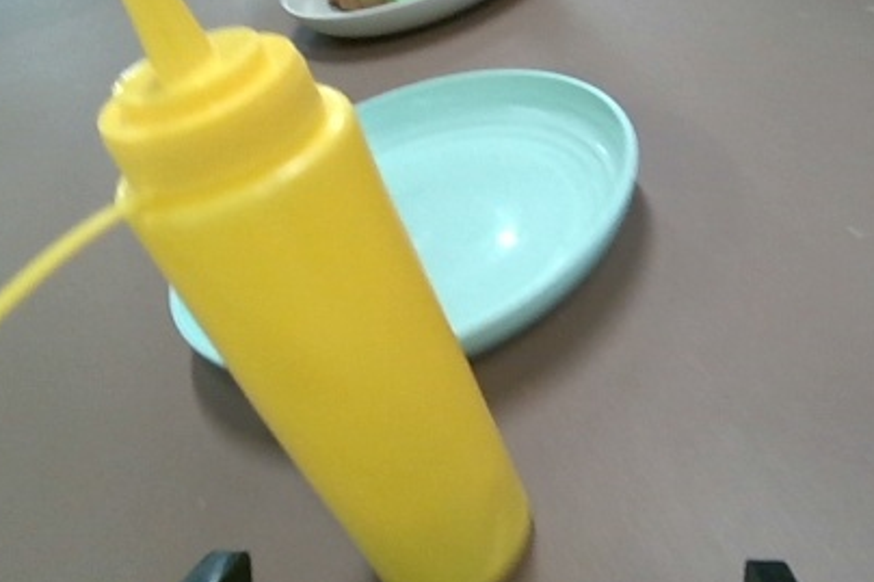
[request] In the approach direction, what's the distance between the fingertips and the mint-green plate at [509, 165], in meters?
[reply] That'd be 0.224 meters.
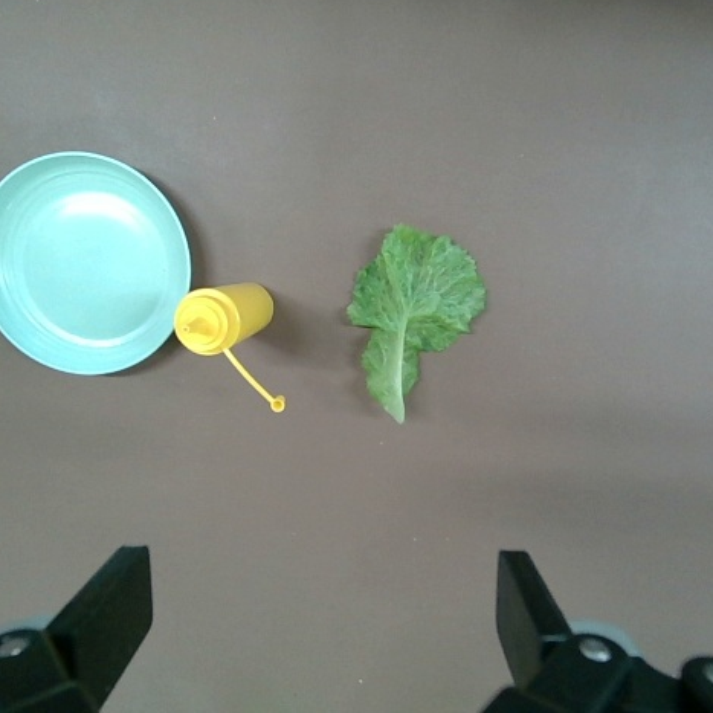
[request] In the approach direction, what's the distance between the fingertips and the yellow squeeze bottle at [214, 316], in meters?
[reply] That'd be 0.248 meters.
